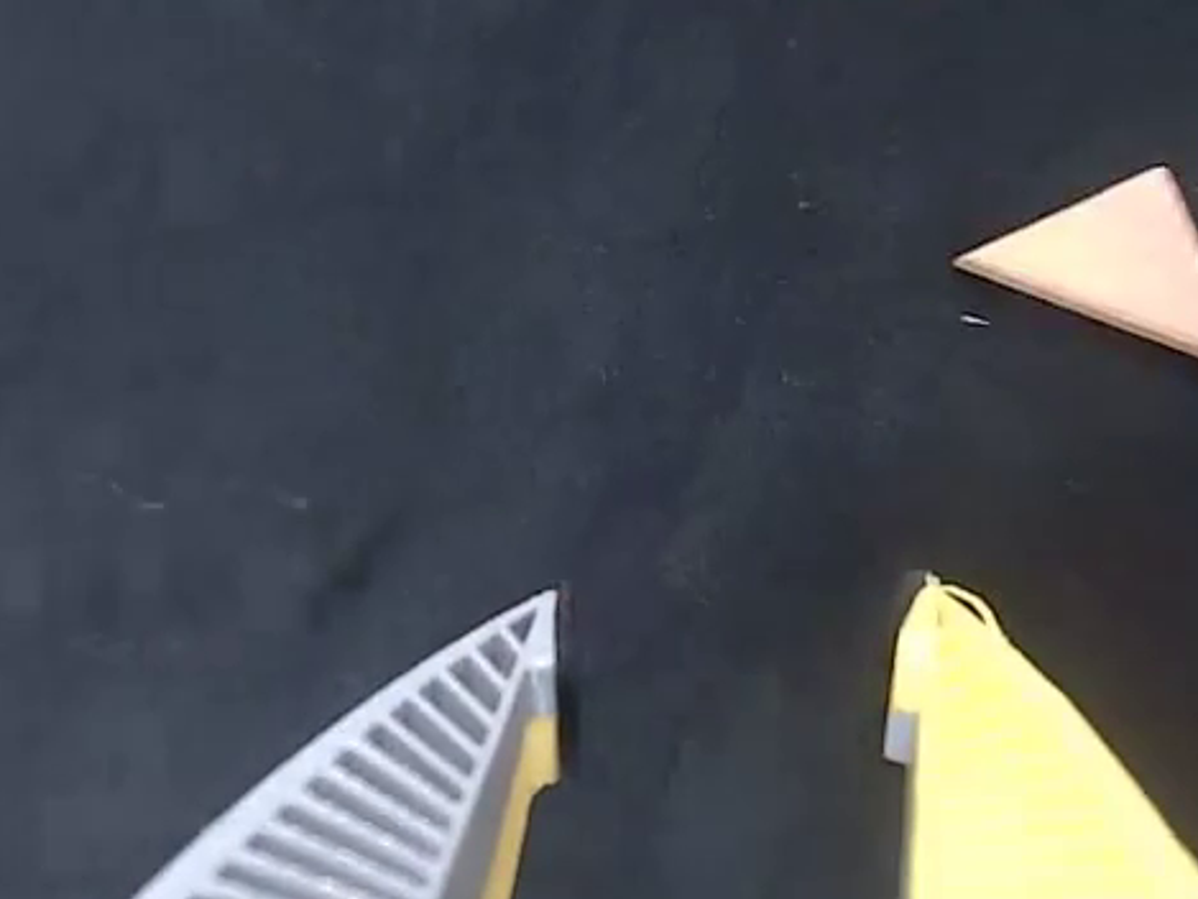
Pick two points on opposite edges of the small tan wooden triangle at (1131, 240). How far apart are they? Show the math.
Real size ≈ 2.5 cm
Endpoints: (1101, 323), (1159, 168)
Size in pixels = √((1159 - 1101)² + (323 - 168)²) = 165 px
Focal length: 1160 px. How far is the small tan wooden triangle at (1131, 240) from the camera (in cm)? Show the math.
Depth = focal length × real size / size in pixels = 1160 × 2.5 / 165 = 17.6 cm
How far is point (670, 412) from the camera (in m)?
0.18
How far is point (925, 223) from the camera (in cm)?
18.4
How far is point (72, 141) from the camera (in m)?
0.19
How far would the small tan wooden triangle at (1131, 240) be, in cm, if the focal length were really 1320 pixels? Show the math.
Depth = focal length × real size / size in pixels = 1320 × 2.5 / 165 = 20.0 cm
